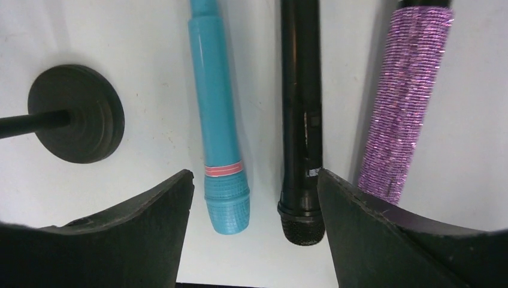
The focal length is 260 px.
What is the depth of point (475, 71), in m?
0.218
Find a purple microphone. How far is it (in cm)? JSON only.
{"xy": [398, 102], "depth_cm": 20.5}
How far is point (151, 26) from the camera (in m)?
0.254
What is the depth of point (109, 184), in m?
0.308
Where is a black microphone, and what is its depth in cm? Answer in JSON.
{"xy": [301, 120], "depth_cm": 21.9}
